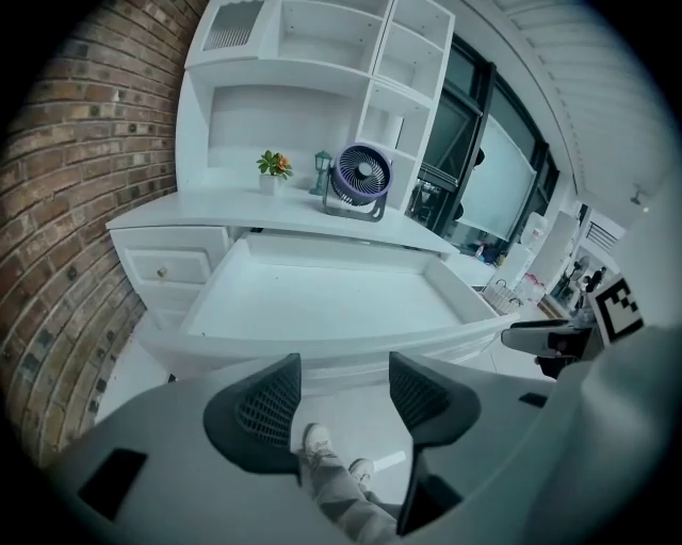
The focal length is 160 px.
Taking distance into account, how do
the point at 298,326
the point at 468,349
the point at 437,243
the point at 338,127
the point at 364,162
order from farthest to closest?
the point at 338,127 → the point at 437,243 → the point at 364,162 → the point at 298,326 → the point at 468,349

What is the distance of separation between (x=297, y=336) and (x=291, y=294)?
0.103 metres

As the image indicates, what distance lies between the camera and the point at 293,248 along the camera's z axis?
1.245 ft

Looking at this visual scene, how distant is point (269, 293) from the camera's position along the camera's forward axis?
1.013ft

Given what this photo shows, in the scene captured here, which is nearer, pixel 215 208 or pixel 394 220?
pixel 215 208

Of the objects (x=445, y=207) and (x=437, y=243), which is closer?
(x=437, y=243)

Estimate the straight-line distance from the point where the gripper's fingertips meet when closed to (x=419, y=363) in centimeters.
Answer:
5.0

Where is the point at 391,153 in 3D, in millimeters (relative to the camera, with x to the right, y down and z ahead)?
(196, -499, 555)

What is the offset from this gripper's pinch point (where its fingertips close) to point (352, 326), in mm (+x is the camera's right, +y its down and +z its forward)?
(8, 42, 181)

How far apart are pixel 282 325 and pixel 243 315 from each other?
0.237 feet

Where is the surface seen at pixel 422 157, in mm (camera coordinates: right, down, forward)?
(335, -505, 556)

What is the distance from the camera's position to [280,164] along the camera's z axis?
16.65 inches

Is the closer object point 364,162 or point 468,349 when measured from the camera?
point 468,349

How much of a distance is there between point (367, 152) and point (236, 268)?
416 millimetres

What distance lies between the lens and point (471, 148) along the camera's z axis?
1023 millimetres

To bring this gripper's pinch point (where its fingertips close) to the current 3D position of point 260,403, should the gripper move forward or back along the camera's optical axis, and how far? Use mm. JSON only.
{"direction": "back", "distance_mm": 57}

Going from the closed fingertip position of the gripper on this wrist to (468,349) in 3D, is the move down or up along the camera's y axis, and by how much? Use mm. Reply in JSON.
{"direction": "down", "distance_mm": 52}

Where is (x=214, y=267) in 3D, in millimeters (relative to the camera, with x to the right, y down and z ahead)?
(-294, -17, 310)

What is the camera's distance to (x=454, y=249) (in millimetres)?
429

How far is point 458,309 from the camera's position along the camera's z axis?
375mm

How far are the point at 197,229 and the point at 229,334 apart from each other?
22.4 centimetres

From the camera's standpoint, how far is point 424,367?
0.067m

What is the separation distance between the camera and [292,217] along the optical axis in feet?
1.073

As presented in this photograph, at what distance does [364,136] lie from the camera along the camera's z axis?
71.4 cm

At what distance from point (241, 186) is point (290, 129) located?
40.3 centimetres

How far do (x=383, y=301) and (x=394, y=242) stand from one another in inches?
5.64

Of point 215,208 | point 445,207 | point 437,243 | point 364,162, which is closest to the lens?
point 215,208
